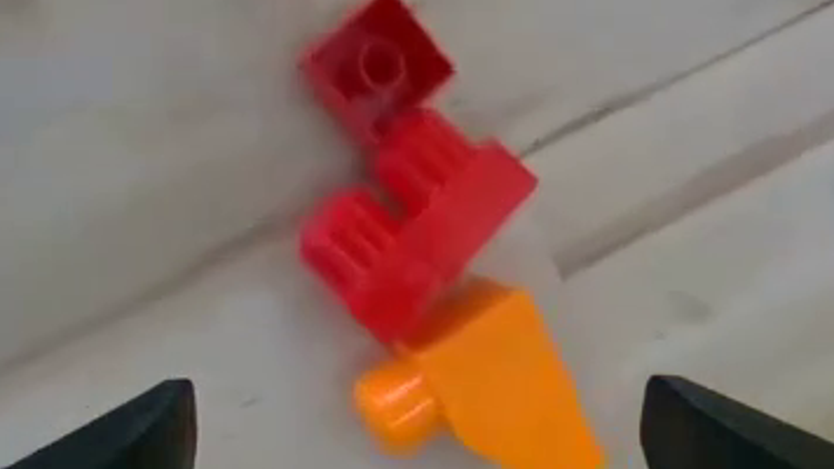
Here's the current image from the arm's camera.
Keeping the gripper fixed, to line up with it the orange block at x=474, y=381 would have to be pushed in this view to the left.
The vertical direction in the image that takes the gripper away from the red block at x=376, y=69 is down.
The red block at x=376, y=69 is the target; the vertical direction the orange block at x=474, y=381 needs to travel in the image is up.
